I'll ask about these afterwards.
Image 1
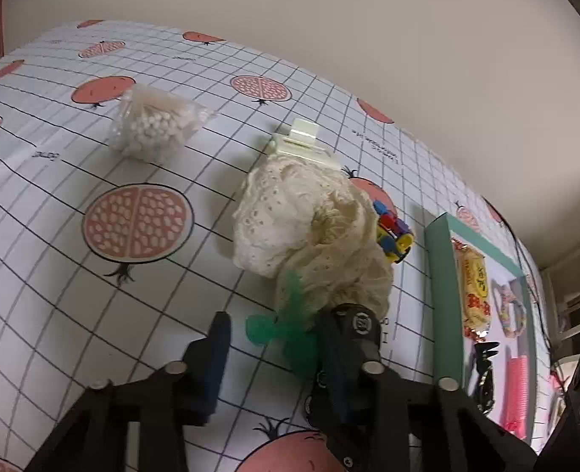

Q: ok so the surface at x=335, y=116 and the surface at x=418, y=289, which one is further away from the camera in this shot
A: The surface at x=335, y=116.
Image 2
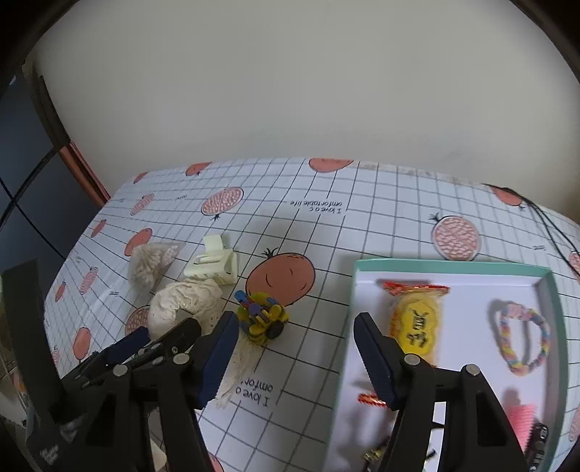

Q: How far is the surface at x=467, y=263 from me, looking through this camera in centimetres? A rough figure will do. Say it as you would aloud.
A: Fifteen centimetres.
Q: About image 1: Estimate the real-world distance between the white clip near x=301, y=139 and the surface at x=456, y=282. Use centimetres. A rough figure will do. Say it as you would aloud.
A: Seventeen centimetres.
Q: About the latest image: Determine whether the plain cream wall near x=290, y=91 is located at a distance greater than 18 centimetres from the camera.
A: Yes.
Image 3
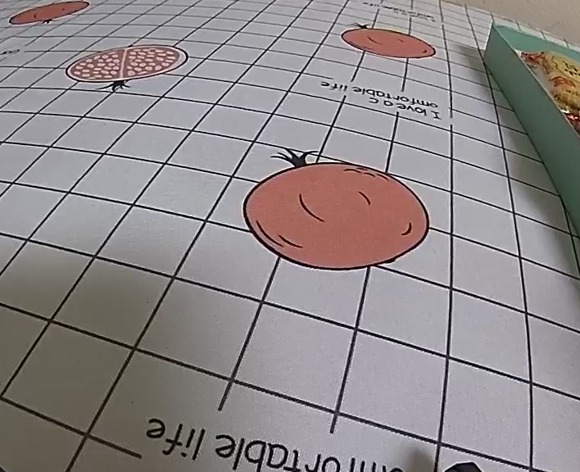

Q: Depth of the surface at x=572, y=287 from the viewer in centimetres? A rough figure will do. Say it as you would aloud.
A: Seventeen centimetres.
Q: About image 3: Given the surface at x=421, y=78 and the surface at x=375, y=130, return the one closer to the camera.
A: The surface at x=375, y=130.
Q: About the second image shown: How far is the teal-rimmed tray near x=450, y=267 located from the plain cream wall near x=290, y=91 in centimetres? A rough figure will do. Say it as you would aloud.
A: Thirty-four centimetres.
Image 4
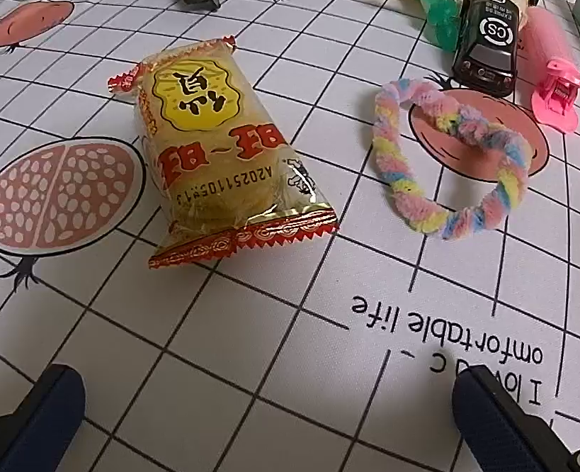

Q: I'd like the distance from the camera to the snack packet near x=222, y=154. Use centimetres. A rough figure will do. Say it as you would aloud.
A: Twelve centimetres.
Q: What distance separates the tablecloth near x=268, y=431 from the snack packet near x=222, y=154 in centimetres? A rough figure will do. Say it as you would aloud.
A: Eight centimetres.
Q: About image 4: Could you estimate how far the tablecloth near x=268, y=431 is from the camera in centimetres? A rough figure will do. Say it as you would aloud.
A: Eleven centimetres.
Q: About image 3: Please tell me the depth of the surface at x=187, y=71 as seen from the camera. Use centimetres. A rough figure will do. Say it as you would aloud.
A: Twenty-eight centimetres.
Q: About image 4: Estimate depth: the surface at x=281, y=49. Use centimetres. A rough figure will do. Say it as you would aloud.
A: Twenty-one centimetres.
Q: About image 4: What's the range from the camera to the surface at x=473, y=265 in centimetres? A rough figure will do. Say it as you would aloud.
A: Fourteen centimetres.
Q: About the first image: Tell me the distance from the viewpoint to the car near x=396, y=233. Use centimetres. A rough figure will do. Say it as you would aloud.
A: Seventeen centimetres.
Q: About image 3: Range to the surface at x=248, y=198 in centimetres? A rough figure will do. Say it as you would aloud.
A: Nineteen centimetres.
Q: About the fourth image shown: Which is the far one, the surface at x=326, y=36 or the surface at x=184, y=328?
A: The surface at x=326, y=36.
